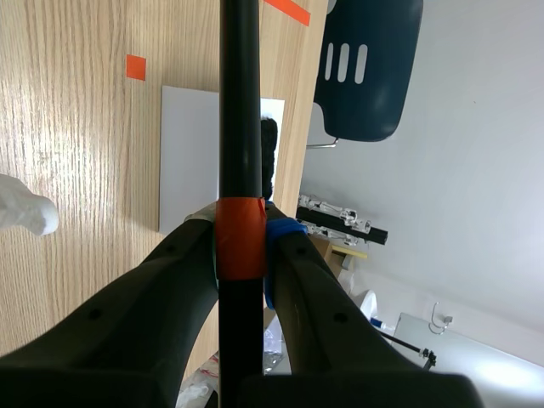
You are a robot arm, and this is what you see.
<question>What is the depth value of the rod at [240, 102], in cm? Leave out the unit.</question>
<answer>10.7</answer>
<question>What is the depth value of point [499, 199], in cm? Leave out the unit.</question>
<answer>153.5</answer>
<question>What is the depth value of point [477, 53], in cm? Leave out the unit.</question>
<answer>120.2</answer>
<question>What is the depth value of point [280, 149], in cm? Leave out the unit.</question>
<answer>55.7</answer>
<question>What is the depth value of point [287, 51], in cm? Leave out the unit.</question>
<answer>49.7</answer>
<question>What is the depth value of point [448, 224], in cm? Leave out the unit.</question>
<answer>180.7</answer>
